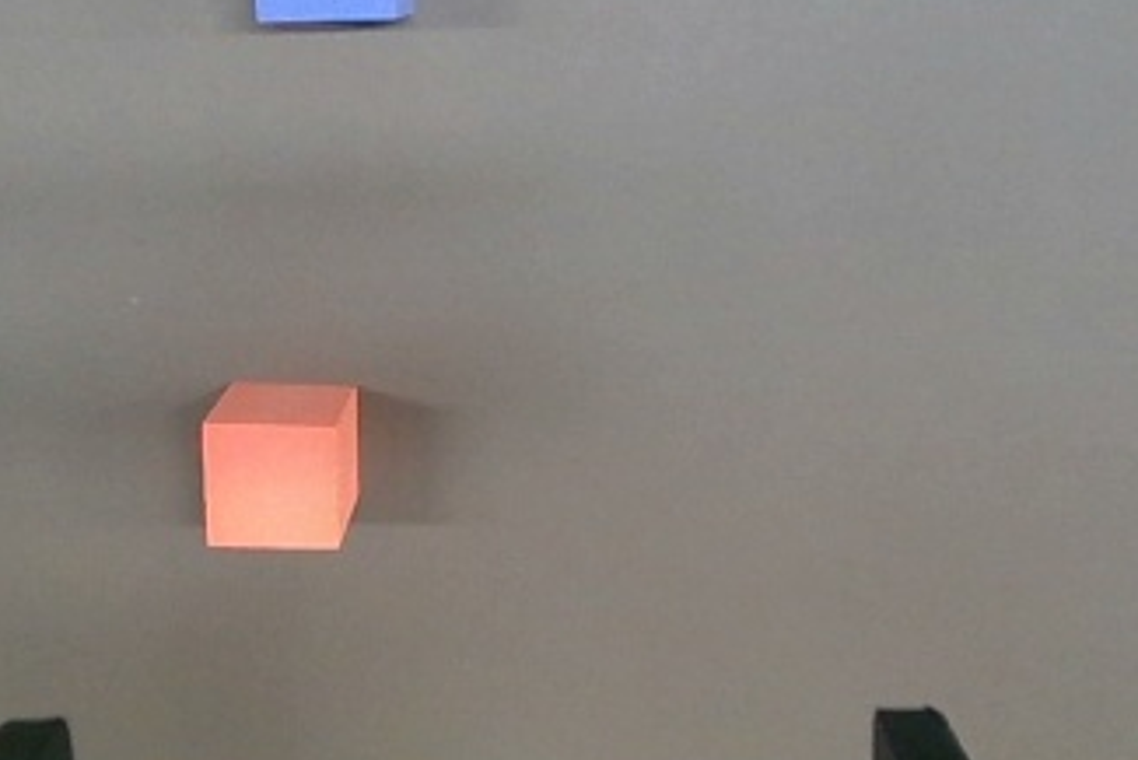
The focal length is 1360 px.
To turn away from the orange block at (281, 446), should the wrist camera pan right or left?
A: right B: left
A: right
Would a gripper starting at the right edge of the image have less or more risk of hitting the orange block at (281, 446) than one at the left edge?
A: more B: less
B: less
